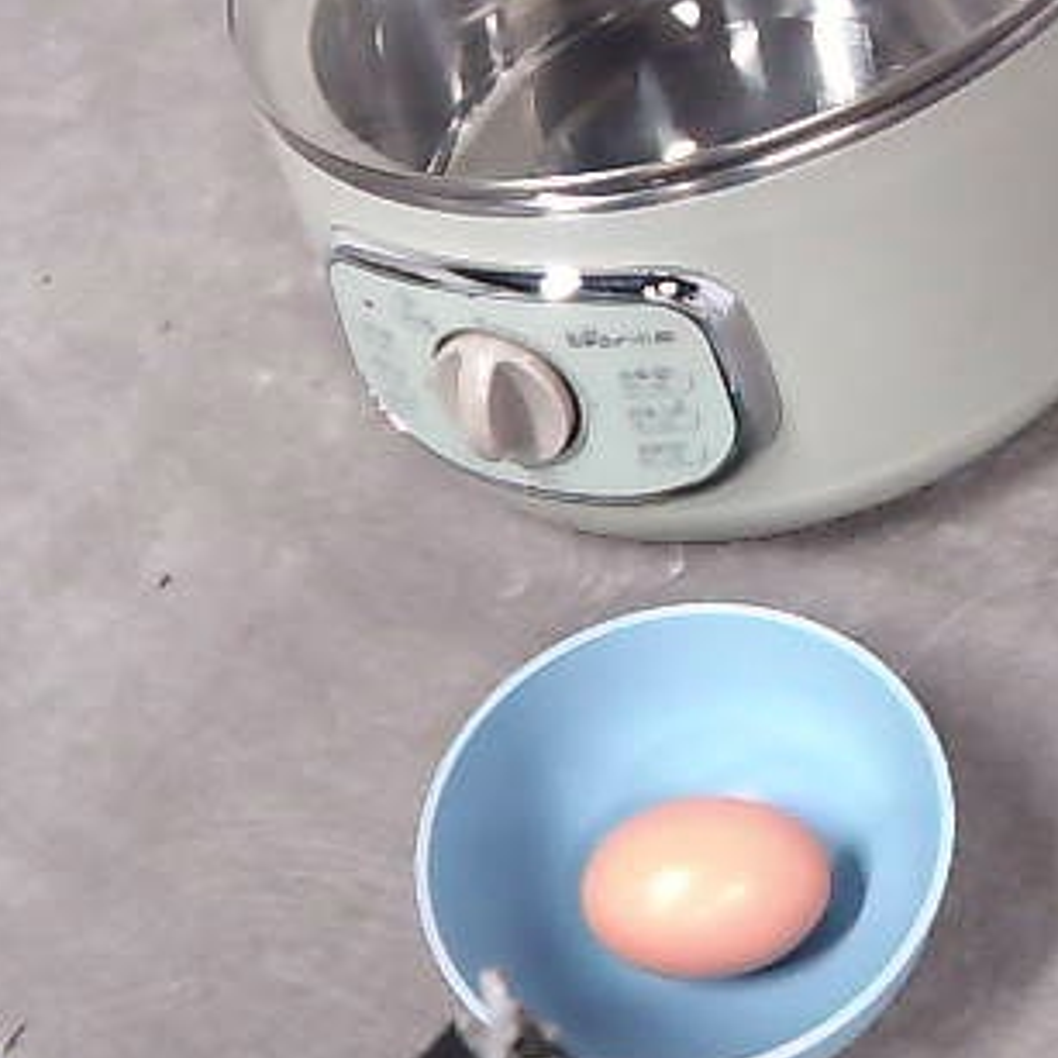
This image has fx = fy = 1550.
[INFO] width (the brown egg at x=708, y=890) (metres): 0.058
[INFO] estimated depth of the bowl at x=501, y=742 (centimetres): 38.1
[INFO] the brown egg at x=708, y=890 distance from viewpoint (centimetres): 34.6
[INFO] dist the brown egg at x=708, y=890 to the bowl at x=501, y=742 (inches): 2.6
